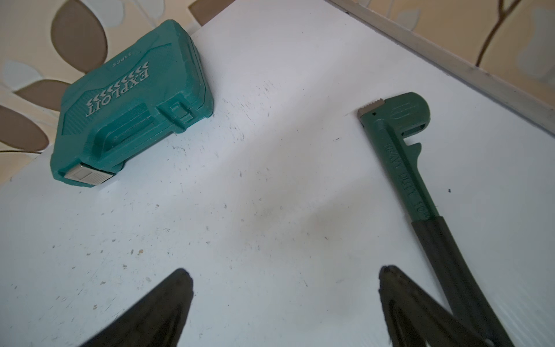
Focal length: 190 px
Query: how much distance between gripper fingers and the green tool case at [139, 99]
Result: 31.7 centimetres
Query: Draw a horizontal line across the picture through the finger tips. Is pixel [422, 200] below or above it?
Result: above
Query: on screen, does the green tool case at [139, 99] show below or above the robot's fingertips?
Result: above
